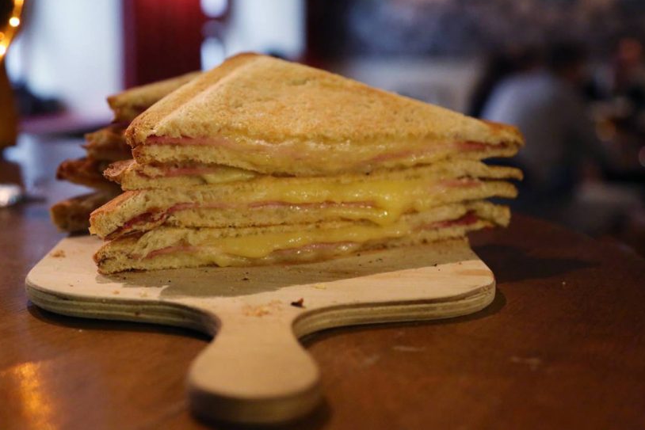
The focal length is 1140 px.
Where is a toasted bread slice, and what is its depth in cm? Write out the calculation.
Pixel: (300, 199)
Endpoints: (90, 216), (517, 176)
Size in the image = √((517 - 90)² + (216 - 176)²) = 429 px
Real size ≈ 15.9 cm
Depth = focal length · real size / size in the image = 1140 · 15.9 / 429 = 42.3 cm
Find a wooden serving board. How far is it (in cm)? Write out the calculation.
Pixel: (265, 314)
Endpoints: (42, 307), (492, 297)
Size in the image = √((492 - 42)² + (307 - 297)²) = 450 px
Real size ≈ 15.0 cm
Depth = focal length · real size / size in the image = 1140 · 15.0 / 450 = 38.0 cm
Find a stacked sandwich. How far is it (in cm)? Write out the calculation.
Pixel: (297, 172)
Endpoints: (107, 176), (520, 145)
Size in the image = √((520 - 107)² + (176 - 145)²) = 414 px
Real size ≈ 15.4 cm
Depth = focal length · real size / size in the image = 1140 · 15.4 / 414 = 42.4 cm
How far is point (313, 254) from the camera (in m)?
0.426
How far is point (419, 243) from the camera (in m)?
0.448
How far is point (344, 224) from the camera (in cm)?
43.1
